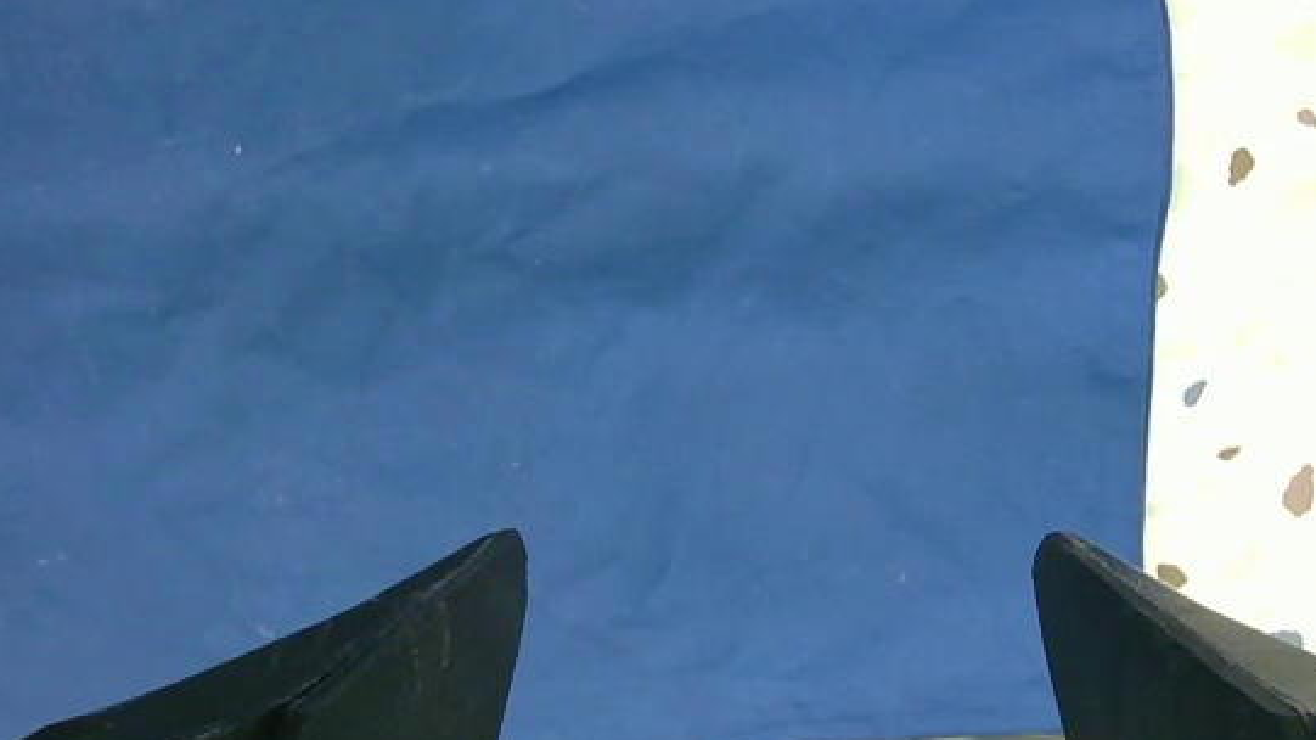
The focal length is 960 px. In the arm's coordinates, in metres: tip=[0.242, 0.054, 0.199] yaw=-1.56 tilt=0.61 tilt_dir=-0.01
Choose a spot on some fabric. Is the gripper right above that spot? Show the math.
Fabric: at (675, 210)
Going straight down, the gripper lands at: (777, 349)
Error right in the image ≈ -0.033 m
Error up in the image ≈ 0.046 m
Image right, in the arm's axes = (cos(yaw), sin(yaw)) = (cos(-1.56), sin(-1.56)) = (0.011, -1.000)
Image up, in the arm's axes = (-sin(yaw), cos(yaw)) = (1.000, 0.011)
Move = error right × image right + error up × image up = -0.033 × (0.011, -1.000) + 0.046 × (1.000, 0.011) = (0.046, 0.034) m
Target = tip + move = (0.242, 0.054) + (0.046, 0.034) = (0.288, 0.088) m
Length of the move = √(0.046² + 0.034²) = 0.057 m
Lined up (within 0.02 m)? 0.057 ≥ 0.02, so no
